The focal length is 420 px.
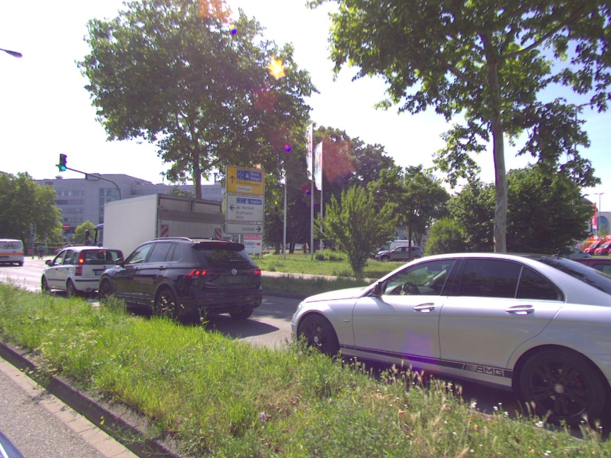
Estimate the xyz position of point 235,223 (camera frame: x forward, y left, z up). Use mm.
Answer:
(18325, 3041, 240)

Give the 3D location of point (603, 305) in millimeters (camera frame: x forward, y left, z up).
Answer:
(3181, -2368, -589)

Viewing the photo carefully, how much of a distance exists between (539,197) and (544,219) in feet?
3.64

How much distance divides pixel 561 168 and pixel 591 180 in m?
0.88

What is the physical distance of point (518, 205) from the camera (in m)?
16.0

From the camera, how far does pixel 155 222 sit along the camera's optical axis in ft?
46.4

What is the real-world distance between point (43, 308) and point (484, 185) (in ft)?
56.1

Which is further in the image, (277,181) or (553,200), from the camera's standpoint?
(277,181)

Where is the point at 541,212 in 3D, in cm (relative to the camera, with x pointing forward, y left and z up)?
(1604, -934, 66)

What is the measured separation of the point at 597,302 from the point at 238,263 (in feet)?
19.5

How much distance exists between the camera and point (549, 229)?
54.0 ft

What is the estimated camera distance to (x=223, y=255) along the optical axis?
7880 mm

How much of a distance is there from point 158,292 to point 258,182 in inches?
462

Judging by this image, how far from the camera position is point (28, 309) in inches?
309

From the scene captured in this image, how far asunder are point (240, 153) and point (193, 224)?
8.81 meters

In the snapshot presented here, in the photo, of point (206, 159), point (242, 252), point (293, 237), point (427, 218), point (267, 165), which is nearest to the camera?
point (242, 252)

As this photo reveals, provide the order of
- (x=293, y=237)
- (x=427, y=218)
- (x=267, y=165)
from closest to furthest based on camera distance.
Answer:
(x=267, y=165), (x=427, y=218), (x=293, y=237)

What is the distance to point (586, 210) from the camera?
1648cm

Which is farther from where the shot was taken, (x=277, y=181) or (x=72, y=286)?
(x=277, y=181)

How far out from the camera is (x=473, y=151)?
14.1 meters

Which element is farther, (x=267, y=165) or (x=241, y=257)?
(x=267, y=165)

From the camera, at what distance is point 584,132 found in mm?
12625

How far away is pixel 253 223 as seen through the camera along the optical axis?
18867 mm
